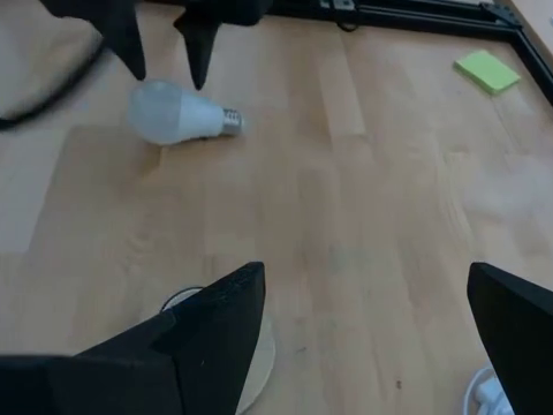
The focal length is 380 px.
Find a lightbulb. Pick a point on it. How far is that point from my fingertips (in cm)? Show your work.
Where the fingertips would meet: at (368, 273), depth ≈ 10.9 cm
Lightbulb: at (180, 114), depth ≈ 32.1 cm
Forward = object depth - fingertip depth = 32.1 - 10.9 = 21.2 cm
Right of the fingertips ≈ -14.0 cm
Down from the fingertips ≈ -10.0 cm
Straight-line distance = √(forward² + right² + down²) = √(21.2² + (-14.0)² + (-10.0)²) = 27.3 cm
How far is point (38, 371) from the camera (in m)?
0.035
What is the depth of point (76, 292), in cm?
27.6
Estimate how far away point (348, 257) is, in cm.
33.8
